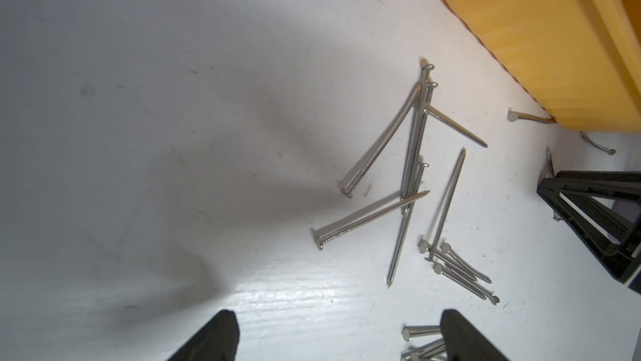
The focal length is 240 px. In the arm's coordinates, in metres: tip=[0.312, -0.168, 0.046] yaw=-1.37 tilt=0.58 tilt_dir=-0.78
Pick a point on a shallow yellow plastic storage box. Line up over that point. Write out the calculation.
Shallow yellow plastic storage box: pixel (587, 36)
Where the gripper would land: (310, 279)
Offset right in the picture ~ 0.130 m
Offset up in the picture ~ 0.113 m
Picture right, in the arm's axes = (cos(yaw), sin(yaw)) = (cos(-1.37), sin(-1.37)) = (0.199, -0.980)
Picture up, in the arm's axes = (-sin(yaw), cos(yaw)) = (0.980, 0.199)
Move = offset right * picture right + offset up * picture up = 0.130 * (0.199, -0.980) + 0.113 * (0.980, 0.199) = (0.137, -0.105) m
Goal = tip + move = (0.312, -0.168) + (0.137, -0.105) = (0.449, -0.273) m
Distance to move = sqrt(0.137**2 + (-0.105)**2) = 0.173 m
Lined up already (within 0.02 m)? 0.173 >= 0.02, so no
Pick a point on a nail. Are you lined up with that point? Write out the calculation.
Nail: pixel (412, 98)
Where the gripper would land: (310, 279)
Offset right in the picture ~ 0.063 m
Offset up in the picture ~ 0.087 m
Picture right, in the arm's axes = (cos(yaw), sin(yaw)) = (cos(-1.37), sin(-1.37)) = (0.199, -0.980)
Picture up, in the arm's axes = (-sin(yaw), cos(yaw)) = (0.980, 0.199)
Move = offset right * picture right + offset up * picture up = 0.063 * (0.199, -0.980) + 0.087 * (0.980, 0.199) = (0.098, -0.044) m
Goal = tip + move = (0.312, -0.168) + (0.098, -0.044) = (0.410, -0.212) m
Distance to move = sqrt(0.098**2 + (-0.044)**2) = 0.107 m
Lined up (within 0.02 m)? 0.107 >= 0.02, so no
